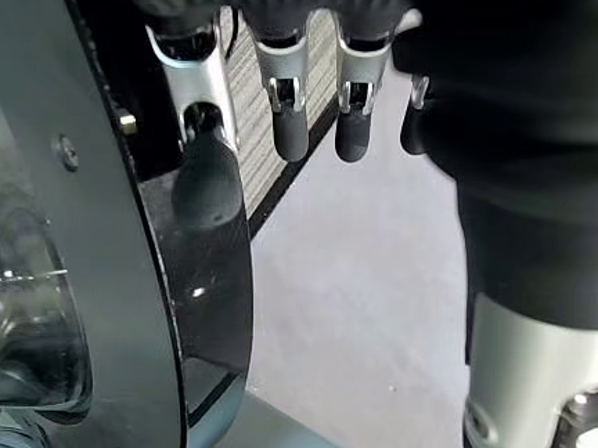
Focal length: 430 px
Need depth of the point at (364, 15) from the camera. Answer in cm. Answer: 9.6
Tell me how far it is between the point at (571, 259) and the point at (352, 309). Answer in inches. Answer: 33.1
